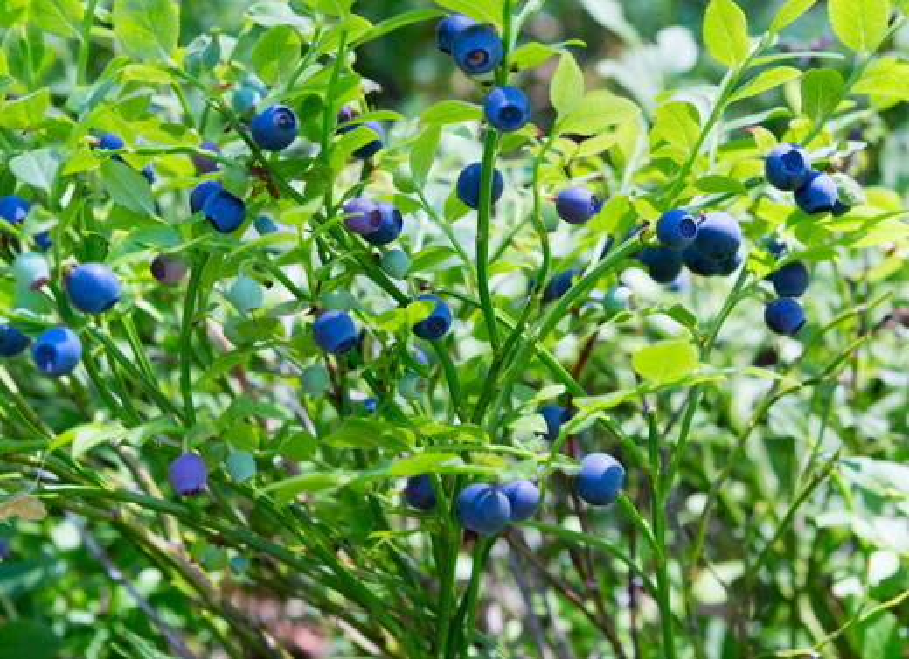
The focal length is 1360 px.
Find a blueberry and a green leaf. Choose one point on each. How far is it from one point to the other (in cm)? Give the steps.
Blueberry: pixel (483, 509), depth ≈ 19.8 cm
Green leaf: pixel (766, 83), depth ≈ 21.5 cm
Gap across the image ≈ 7.9 cm
Depth gap = 21.5 - 19.8 = 1.7 cm
Distance = √(gap across the image² + depth gap²) = √(7.9² + 1.7²) = 8.1 cm
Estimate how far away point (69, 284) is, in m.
0.19
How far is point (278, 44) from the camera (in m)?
0.21
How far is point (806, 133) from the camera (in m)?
0.24
